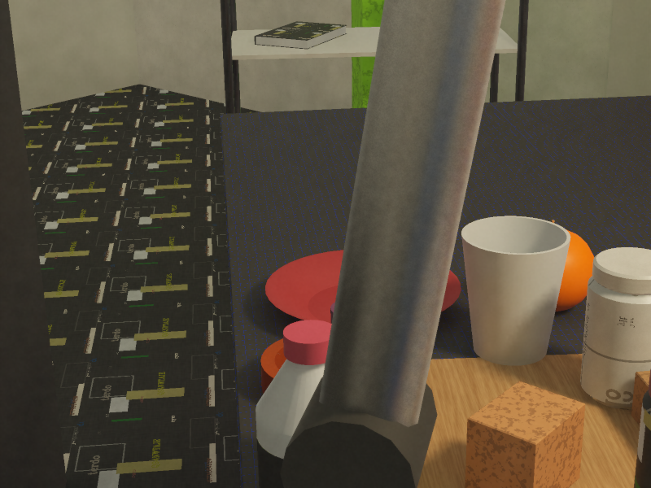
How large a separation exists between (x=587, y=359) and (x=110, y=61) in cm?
395.9

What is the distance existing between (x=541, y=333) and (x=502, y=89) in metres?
2.619

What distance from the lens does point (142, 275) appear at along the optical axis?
2.732 meters

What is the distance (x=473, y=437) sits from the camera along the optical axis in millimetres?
710

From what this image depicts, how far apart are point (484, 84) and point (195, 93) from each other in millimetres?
4102

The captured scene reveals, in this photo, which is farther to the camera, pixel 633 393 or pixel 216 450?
pixel 216 450

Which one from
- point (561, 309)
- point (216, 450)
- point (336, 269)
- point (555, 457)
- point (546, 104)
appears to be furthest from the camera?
point (216, 450)

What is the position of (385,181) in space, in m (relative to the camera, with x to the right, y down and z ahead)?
(0.024, -0.025, 0.432)

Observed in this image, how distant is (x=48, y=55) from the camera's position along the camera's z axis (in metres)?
4.321

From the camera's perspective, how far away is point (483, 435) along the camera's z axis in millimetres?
704

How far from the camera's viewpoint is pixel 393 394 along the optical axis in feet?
1.536

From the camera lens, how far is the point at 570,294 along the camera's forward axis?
0.959 metres

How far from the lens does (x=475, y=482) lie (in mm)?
720

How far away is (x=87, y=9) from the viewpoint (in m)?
4.403

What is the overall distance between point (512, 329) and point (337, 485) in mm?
431

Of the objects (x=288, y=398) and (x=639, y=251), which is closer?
(x=288, y=398)

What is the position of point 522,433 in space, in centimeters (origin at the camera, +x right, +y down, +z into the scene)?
(12.3, 11.9, 68.9)
